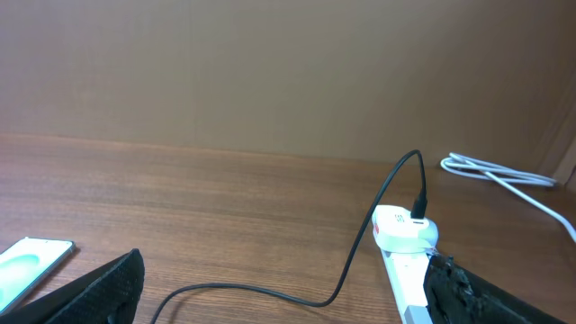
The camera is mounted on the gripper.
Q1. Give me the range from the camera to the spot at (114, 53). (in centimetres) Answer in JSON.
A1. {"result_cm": 57.5}

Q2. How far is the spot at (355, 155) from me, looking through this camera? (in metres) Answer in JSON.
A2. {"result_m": 0.649}

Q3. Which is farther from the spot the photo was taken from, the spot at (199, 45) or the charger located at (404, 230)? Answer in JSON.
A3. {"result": "spot at (199, 45)"}

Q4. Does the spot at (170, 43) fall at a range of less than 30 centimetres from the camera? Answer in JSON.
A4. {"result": false}

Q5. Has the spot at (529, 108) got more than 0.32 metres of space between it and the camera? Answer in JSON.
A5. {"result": true}

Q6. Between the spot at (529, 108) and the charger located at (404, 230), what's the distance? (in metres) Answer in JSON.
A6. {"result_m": 0.474}

